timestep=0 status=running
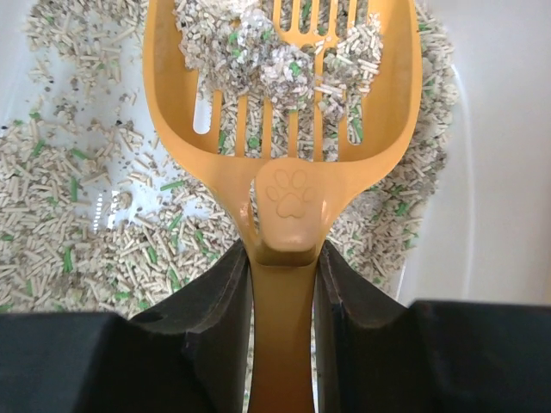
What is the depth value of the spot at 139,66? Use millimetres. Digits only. 191
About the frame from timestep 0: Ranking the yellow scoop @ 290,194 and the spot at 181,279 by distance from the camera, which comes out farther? spot at 181,279
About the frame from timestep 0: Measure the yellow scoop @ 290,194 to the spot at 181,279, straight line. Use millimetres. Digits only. 104
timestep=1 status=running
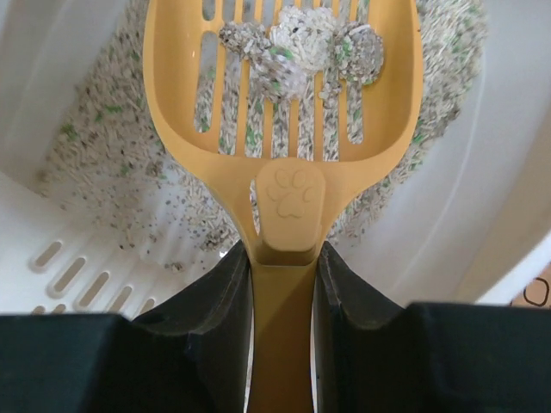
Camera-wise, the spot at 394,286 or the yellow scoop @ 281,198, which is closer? yellow scoop @ 281,198
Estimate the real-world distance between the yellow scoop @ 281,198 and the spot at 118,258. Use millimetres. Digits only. 98
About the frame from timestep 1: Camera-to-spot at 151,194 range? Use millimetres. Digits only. 243
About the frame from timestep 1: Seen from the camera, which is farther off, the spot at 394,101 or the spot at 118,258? spot at 118,258
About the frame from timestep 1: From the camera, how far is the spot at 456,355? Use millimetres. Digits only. 32
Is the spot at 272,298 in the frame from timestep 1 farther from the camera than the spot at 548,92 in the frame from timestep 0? no
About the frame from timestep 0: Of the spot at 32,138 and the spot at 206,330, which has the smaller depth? spot at 206,330
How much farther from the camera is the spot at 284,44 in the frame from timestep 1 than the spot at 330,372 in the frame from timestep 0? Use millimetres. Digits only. 73
